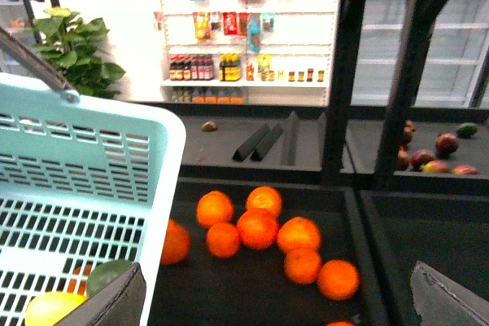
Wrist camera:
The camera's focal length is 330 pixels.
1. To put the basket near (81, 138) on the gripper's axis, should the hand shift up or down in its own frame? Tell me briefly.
It's down in the gripper's frame.
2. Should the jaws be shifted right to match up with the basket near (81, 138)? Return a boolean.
False
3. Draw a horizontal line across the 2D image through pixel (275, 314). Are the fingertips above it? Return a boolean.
True.
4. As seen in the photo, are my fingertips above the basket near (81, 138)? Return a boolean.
False.
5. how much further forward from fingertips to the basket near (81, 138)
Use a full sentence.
The remaining forward travel before the fingers are even with the basket near (81, 138) is 12.0 inches.
